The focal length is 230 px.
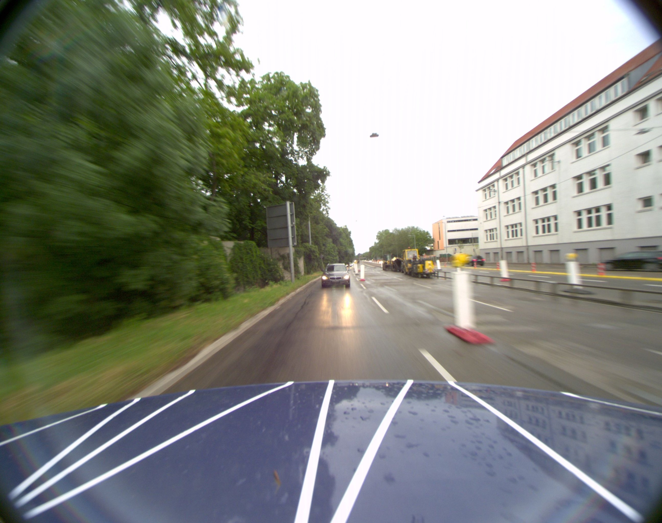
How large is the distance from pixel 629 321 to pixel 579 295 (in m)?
3.52

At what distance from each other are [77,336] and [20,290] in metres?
2.42

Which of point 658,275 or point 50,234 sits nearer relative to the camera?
point 50,234

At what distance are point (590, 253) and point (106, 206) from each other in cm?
3709

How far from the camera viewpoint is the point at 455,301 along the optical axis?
14.5ft

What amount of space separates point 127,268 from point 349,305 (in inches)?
273

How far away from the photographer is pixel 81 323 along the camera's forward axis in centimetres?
644

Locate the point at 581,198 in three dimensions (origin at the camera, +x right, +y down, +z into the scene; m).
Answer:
(26.63, -7.06, 24.88)

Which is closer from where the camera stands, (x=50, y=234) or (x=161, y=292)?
(x=50, y=234)

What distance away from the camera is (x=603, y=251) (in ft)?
76.0

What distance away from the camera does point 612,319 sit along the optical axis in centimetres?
630

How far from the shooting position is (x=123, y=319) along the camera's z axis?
252 inches

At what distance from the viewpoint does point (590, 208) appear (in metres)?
23.9

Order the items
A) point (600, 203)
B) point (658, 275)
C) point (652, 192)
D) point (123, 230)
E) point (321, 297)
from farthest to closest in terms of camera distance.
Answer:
point (600, 203) > point (652, 192) > point (658, 275) > point (321, 297) > point (123, 230)

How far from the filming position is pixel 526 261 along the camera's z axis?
33225 millimetres

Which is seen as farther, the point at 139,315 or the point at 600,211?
the point at 600,211

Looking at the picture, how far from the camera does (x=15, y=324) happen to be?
4.81 metres

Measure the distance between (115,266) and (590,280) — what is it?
21679 mm

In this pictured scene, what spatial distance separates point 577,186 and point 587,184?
51.4 inches

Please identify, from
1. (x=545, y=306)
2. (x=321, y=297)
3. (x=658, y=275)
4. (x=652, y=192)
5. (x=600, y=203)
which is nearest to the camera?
(x=545, y=306)

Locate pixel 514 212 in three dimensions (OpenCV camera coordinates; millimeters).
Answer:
(27882, -7918, 35601)

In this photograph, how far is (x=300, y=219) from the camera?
2868 cm

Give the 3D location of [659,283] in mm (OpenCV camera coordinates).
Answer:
(15930, 933, 11303)
